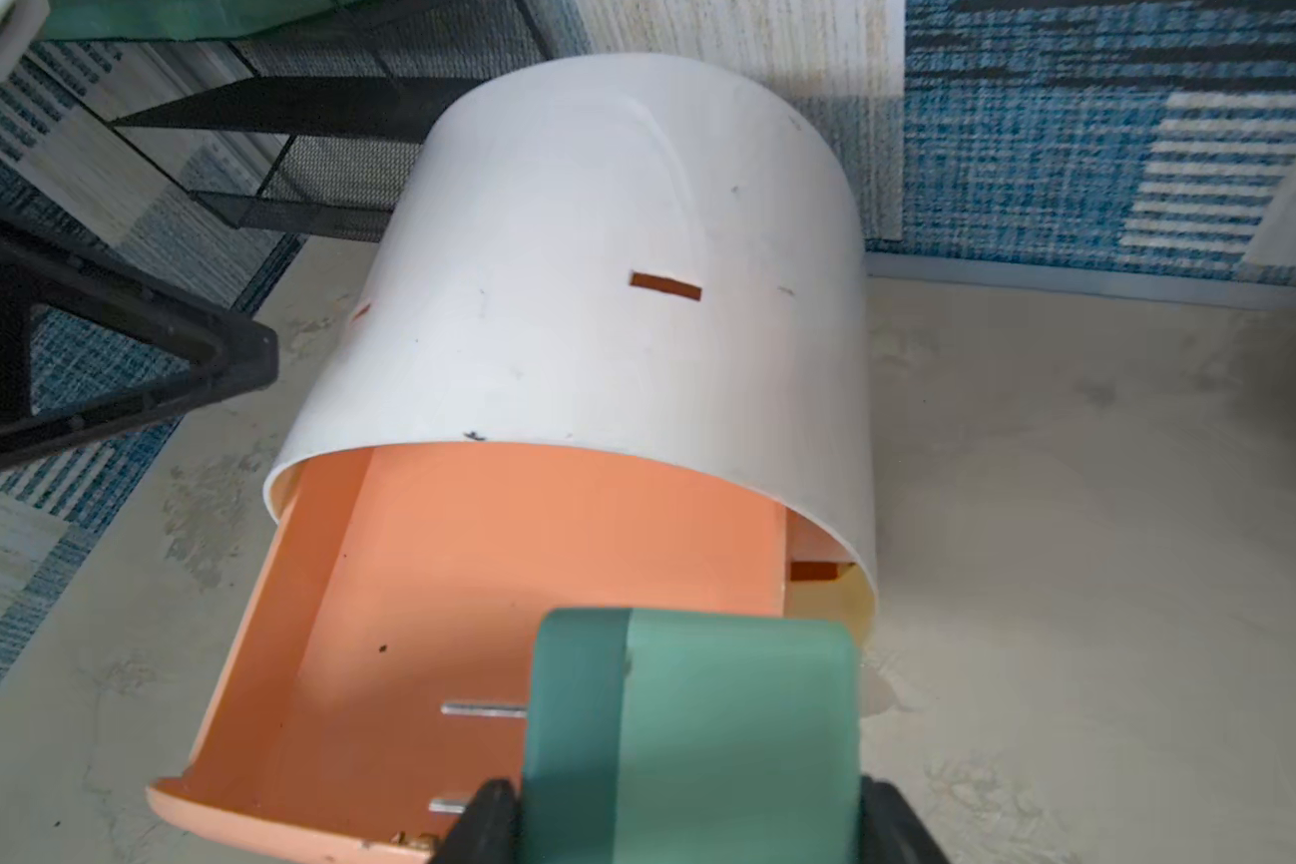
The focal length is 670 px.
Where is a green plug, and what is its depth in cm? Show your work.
Location: (716, 783)
Endpoints: (521, 782), (860, 790)
Apparent span = √((860 - 521)² + (790 - 782)²) = 339 px
Real span ≈ 4.0 cm
Distance = focal length × real span / apparent span = 670 × 4.0 / 339 = 7.9 cm
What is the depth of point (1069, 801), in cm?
32.0
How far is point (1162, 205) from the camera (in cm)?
42.0
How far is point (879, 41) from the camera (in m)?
0.40
